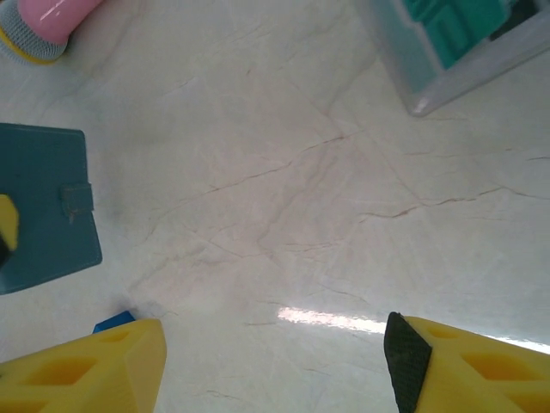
Q: Let me know the depth of the card holder at (43, 206). Reply in plain English.
A: I'd estimate 8.8 inches.
Q: I need to know if the grey box at (447, 43) is closer than 8 inches to the camera. (yes/no)
A: yes
Q: I'm trying to figure out if the spot at (245, 333) or the spot at (108, 311) is closer to the camera. Which? Reply in plain English.
A: Pretty sure it's the spot at (245, 333).
Q: how far the grey box at (447, 43) from the spot at (245, 333)
Reply in plain English.
A: Close to 8.3 inches.
Q: Would the spot at (498, 173) be farther from the viewpoint than the counter at (284, 198)? (yes/no)
A: no
Q: Work out how much farther the spot at (302, 73) lies from the camera than the spot at (153, 356) does. Reply in plain English.
A: Approximately 4.5 inches.
